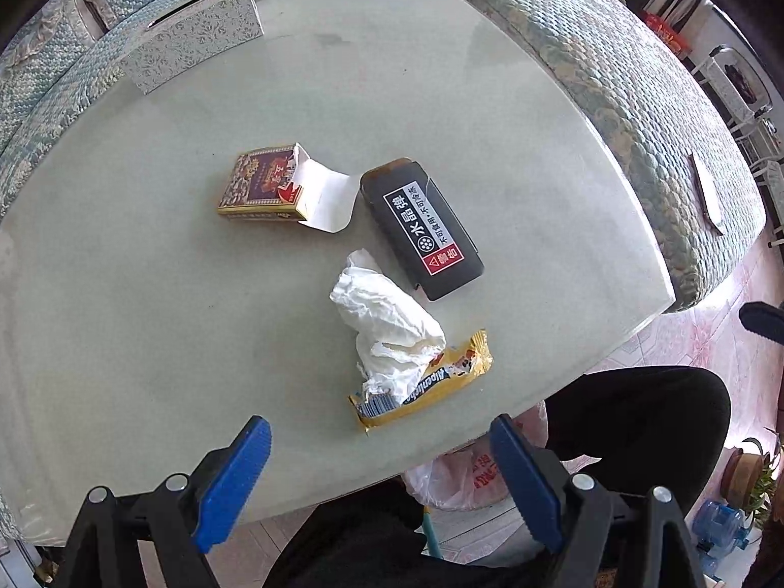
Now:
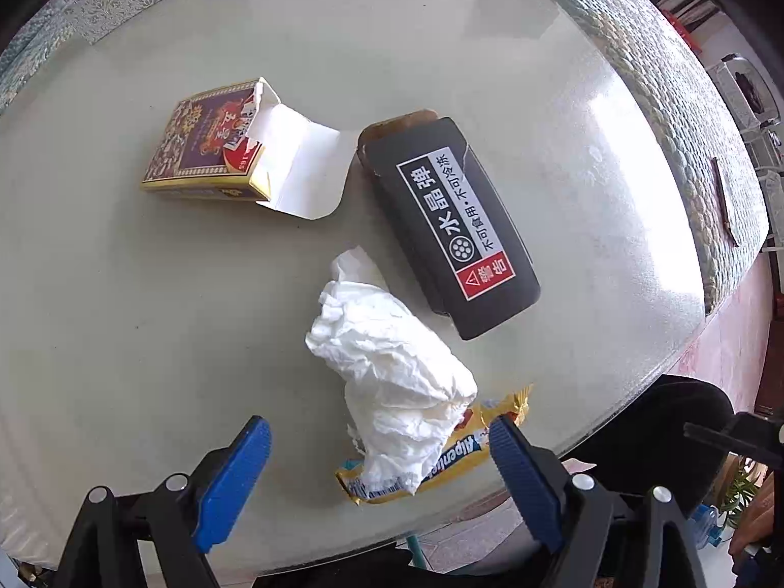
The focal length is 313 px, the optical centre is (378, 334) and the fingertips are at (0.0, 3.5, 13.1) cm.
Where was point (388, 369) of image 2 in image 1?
[378, 311]
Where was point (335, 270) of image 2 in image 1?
[348, 262]
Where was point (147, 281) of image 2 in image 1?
[220, 276]
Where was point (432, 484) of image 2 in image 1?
[417, 406]
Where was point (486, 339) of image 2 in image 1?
[447, 300]
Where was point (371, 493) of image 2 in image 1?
[373, 411]
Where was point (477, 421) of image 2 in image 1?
[446, 359]
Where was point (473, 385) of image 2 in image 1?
[439, 330]
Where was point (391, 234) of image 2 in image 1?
[384, 240]
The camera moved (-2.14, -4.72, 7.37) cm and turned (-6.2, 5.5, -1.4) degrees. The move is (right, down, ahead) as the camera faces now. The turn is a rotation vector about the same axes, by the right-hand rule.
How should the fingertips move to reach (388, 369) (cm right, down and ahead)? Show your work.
Match in image 1: (378, 311)
Lens distortion: small
Without the rotation = (378, 311) rotated by (6.2, -5.5, 1.4) degrees = (349, 276)
Parallax in y = 276 − 369 = -93 px
Pixels from centre = 276 − 334 = -58 px
Depth = (focal length × move down − pixels from centre × move ahead) ÷ parallax = (313 × (-4.72) − (-58) × 7.37) ÷ (-93) = (-1477.36 − (-427.46)) ÷ (-93) = -1049.9 ÷ (-93) = 11.3 cm
Right of the camera = (x − centre x) × depth ÷ focal length = (388 − 378) × 11.3 ÷ 313 = 0.4 cm
Down from the camera = (y − centre y) × depth ÷ focal length = (369 − 334) × 11.3 ÷ 313 = 1.3 cm
Offset = (right, down, depth) − fingertips = (0.4, 1.3, 11.3) − (0.0, 3.5, 13.1) = (0.4, -2.2, -1.8) cm
Between the fingers? no
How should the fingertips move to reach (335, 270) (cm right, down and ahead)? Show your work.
Match in image 1: (348, 262)
Lens distortion: small
Without the rotation = (348, 262) rotated by (6.2, -5.5, 1.4) degrees = (318, 223)
Parallax in y = 223 − 270 = -47 px
Pixels from centre = 223 − 334 = -111 px
Depth = (focal length × move down − pixels from centre × move ahead) ÷ parallax = (313 × (-4.72) − (-111) × 7.37) ÷ (-47) = (-1477.36 − (-818.07)) ÷ (-47) = -659.29 ÷ (-47) = 14.0 cm
Right of the camera = (x − centre x) × depth ÷ focal length = (335 − 378) × 14.0 ÷ 313 = -1.9 cm
Down from the camera = (y − centre y) × depth ÷ focal length = (270 − 334) × 14.0 ÷ 313 = -2.9 cm
Offset = (right, down, depth) − fingertips = (-1.9, -2.9, 14.0) − (0.0, 3.5, 13.1) = (-1.9, -6.4, 0.9) cm
Between the fingers? no
